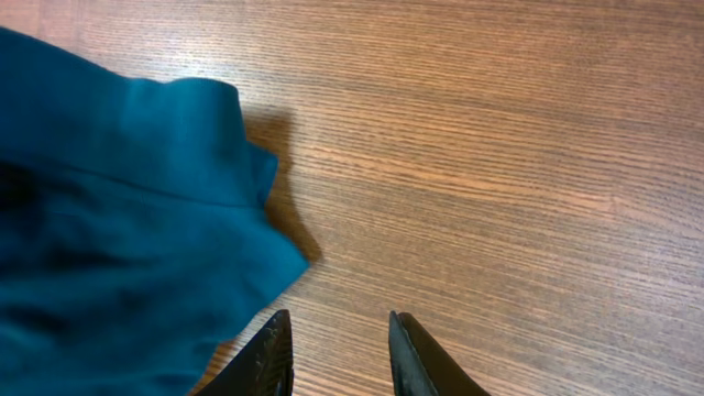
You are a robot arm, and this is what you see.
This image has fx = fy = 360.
Depth reading at the spot at (443,213), in cm? Don't use digits. twenty-one centimetres
the depth at the spot at (119,339), in cm? Don't use digits. twenty-three centimetres
Can you tell how far the spot at (573,215) is from the camera, in cm? Don't use digits. nineteen centimetres
Depth ordering question: the spot at (492,309) in front of the spot at (161,46) relative to the camera? Write 1 for yes and 0 for no. 1
